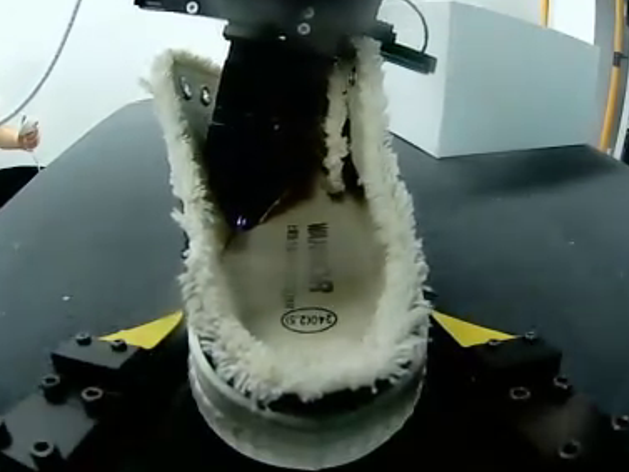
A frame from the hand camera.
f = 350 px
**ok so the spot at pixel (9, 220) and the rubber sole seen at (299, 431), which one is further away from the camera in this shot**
It would be the spot at pixel (9, 220).

